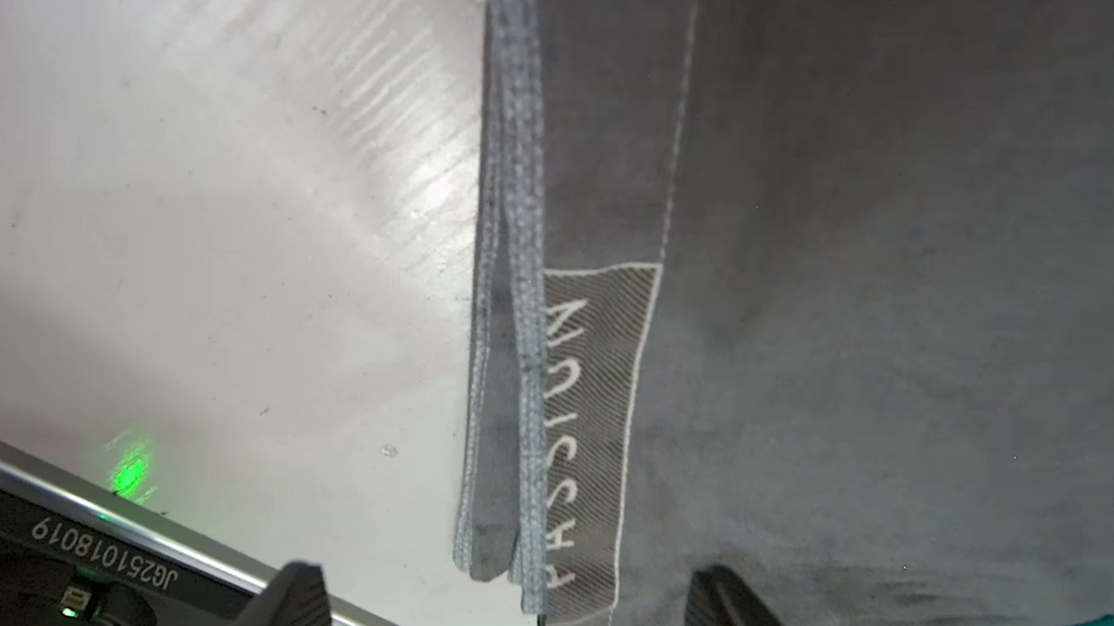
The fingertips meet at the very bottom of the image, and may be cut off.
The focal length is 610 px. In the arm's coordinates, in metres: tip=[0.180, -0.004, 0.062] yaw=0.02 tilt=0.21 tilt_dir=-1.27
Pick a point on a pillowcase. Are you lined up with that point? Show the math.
Pillowcase: at (951, 195)
Where the gripper would land: (490, 345)
Offset right in the picture: about 0.079 m
Offset up in the picture: about 0.042 m
Picture right, in the arm's axes = (cos(yaw), sin(yaw)) = (cos(0.02), sin(0.02)) = (1.000, 0.020)
Picture up, in the arm's axes = (-sin(yaw), cos(yaw)) = (-0.020, 1.000)
Move = offset right * picture right + offset up * picture up = 0.079 * (1.000, 0.020) + 0.042 * (-0.020, 1.000) = (0.078, 0.044) m
Target = tip + move = (0.180, -0.004) + (0.078, 0.044) = (0.258, 0.040) m
Distance to move = sqrt(0.078^2 + 0.044^2) = 0.090 m
Lined up (within 0.02 m)? 0.090 >= 0.02, so no
